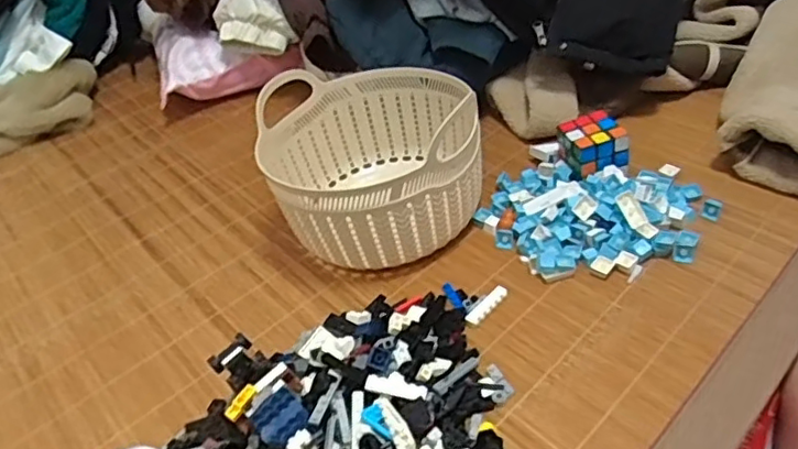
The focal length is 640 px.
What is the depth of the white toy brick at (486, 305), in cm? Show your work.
Opposite edges: (467, 322), (504, 287)
Physical size ≈ 4.6 cm
Size in pixels = √((504 - 467)² + (322 - 287)²) = 51 px
Distance = focal length · physical size / size in pixels = 640 · 4.6 / 51 = 57.7 cm
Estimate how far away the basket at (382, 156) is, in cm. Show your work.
Opposite edges: (255, 164), (482, 164)
Physical size ≈ 24.1 cm
Size in pixels = 482 - 255 = 227 px
Distance = focal length · physical size / size in pixels = 640 · 24.1 / 227 = 67.9 cm
